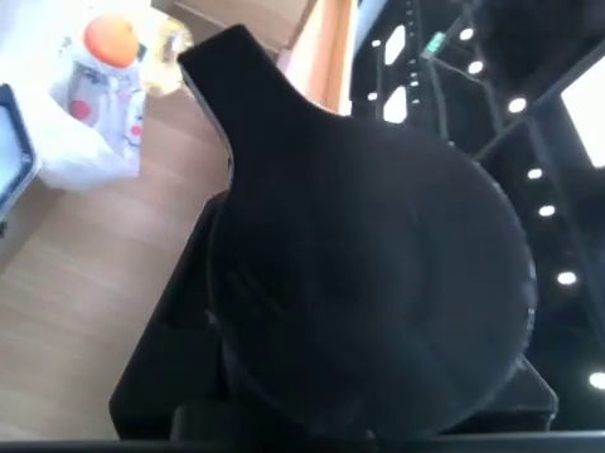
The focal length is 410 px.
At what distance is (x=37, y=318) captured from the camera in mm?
500

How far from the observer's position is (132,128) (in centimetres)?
52.0

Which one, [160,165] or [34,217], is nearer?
[34,217]

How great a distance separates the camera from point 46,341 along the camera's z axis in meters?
0.49

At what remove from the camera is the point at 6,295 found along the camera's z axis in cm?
49.7

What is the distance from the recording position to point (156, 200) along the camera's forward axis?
2.270ft

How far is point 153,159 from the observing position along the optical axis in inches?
29.31

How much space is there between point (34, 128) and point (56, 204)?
27.1 cm

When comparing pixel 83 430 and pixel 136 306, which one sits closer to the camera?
pixel 83 430

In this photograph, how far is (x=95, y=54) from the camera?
30.8cm

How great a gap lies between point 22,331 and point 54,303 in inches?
2.00

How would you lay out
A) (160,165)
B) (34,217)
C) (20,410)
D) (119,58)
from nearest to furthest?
(119,58), (20,410), (34,217), (160,165)

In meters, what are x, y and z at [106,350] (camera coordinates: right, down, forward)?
(-0.256, 0.162, 0.517)

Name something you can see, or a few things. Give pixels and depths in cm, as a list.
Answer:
- packet [101,120]: 50.5 cm

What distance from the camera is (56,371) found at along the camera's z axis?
18.75 inches

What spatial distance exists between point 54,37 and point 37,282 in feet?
1.20

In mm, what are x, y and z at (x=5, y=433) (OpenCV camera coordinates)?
(-328, 230, 425)

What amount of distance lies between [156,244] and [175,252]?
0.03 m
